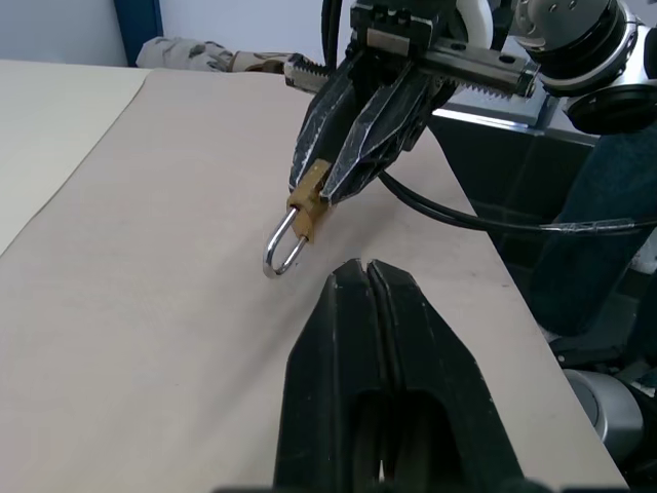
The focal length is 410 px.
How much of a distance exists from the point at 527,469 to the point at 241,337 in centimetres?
16.7

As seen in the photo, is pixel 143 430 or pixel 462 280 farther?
pixel 462 280

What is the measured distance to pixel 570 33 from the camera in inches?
9.78

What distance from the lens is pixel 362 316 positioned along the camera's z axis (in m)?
0.07

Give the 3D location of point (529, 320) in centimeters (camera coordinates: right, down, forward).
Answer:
(14.0, 5.1, 27.5)

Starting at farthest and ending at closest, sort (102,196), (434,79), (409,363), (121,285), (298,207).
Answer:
(102,196), (121,285), (434,79), (298,207), (409,363)

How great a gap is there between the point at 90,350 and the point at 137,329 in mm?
26

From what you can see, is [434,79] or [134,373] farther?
[134,373]

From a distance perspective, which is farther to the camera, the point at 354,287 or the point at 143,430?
the point at 143,430

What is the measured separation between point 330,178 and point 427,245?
0.681 feet

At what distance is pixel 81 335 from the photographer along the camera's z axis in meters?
0.23

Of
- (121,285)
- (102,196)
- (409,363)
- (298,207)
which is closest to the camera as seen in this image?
(409,363)

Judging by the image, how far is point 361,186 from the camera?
0.468 feet

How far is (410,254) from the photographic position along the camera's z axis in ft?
1.03

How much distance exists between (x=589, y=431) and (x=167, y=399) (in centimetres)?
22.7

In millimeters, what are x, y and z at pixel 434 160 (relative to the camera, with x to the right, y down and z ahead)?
(117, -95, 433)

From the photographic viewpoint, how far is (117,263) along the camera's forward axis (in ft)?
0.93

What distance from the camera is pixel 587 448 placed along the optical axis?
0.675 ft

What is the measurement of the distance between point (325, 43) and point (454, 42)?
63 mm

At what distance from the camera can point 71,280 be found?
267 mm

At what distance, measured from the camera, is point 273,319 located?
254 millimetres

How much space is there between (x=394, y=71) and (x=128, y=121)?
39.6 centimetres

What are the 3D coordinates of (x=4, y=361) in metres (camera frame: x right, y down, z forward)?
(-0.179, 0.063, 0.220)
